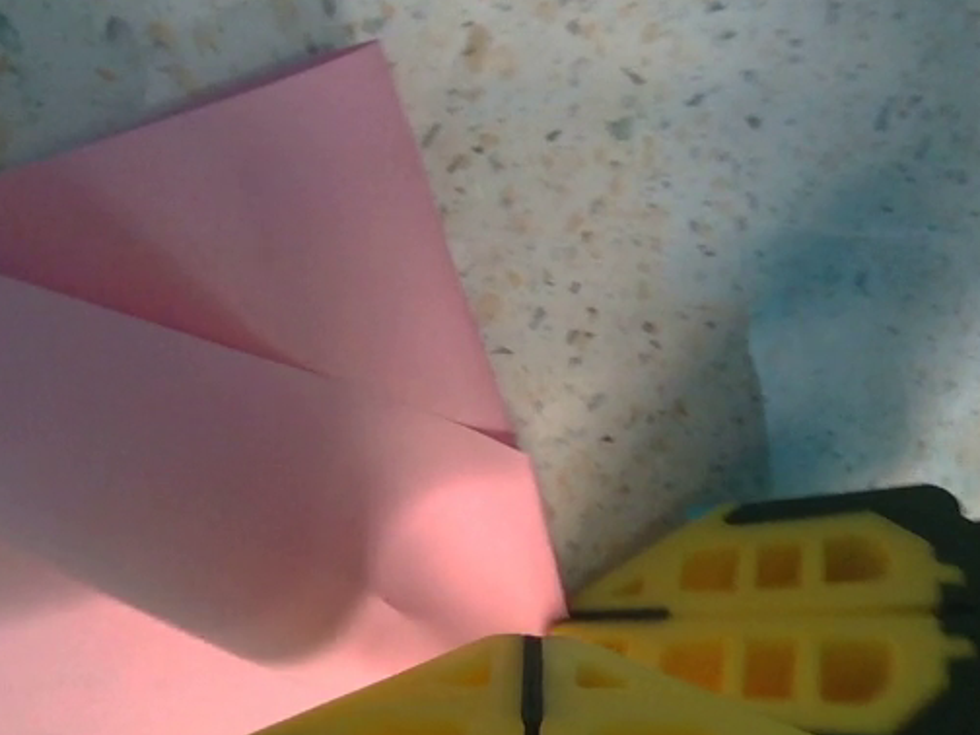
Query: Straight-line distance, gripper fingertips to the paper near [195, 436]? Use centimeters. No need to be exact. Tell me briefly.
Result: About 5cm.
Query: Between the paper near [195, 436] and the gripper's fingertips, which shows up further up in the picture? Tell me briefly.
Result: In the picture, the paper near [195, 436] appears further up.
